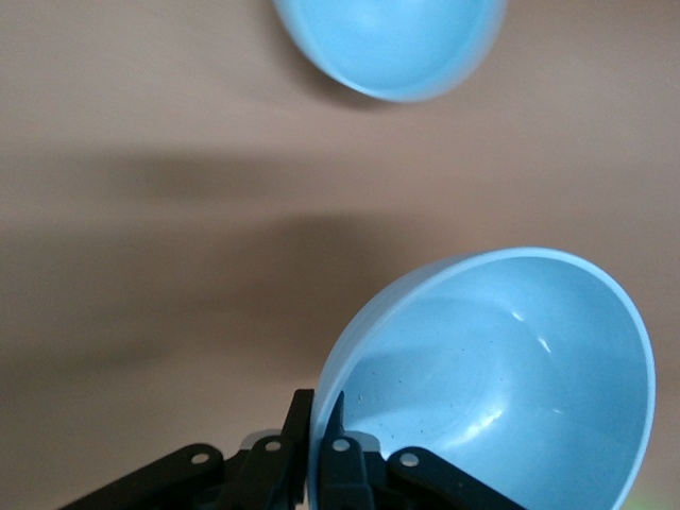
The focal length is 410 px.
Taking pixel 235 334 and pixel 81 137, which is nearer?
pixel 81 137

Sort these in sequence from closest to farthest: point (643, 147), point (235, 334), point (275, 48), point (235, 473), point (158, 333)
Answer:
point (235, 473), point (275, 48), point (158, 333), point (235, 334), point (643, 147)

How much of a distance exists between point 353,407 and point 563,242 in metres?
0.319

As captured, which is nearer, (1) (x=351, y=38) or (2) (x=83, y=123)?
(2) (x=83, y=123)

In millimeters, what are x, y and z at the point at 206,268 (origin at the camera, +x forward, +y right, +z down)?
(296, -98, 6)

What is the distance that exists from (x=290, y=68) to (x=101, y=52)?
111mm

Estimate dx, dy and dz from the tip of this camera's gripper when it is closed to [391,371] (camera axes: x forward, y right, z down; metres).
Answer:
(0.013, 0.031, -0.014)

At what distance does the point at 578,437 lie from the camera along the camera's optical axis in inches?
6.86

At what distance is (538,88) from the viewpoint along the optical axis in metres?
0.337

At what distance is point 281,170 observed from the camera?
11.46 inches

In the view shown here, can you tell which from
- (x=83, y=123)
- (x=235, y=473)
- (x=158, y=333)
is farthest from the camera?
(x=158, y=333)

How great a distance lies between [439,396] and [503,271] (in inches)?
2.62

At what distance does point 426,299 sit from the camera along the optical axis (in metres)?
0.164

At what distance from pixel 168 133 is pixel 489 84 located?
24.1 centimetres

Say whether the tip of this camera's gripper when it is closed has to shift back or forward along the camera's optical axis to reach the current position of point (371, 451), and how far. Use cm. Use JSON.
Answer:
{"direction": "back", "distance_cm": 4.0}

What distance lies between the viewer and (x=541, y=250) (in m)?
0.140

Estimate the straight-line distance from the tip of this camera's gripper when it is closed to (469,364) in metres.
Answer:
0.072

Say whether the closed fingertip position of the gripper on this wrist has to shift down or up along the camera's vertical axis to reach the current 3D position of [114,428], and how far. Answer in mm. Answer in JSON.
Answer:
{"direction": "down", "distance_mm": 67}

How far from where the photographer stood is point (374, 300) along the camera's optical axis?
156mm

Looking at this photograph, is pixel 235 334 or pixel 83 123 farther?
pixel 235 334

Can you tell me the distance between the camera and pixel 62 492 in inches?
12.39

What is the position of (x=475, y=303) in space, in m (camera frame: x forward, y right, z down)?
(0.172, 0.055, 0.018)

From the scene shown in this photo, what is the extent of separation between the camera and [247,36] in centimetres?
25.8

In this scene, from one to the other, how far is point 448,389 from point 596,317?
69mm

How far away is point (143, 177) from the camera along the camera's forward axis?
26.4cm

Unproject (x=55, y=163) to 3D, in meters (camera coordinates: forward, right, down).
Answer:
(0.246, -0.173, -0.058)

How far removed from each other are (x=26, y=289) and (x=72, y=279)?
0.089 feet
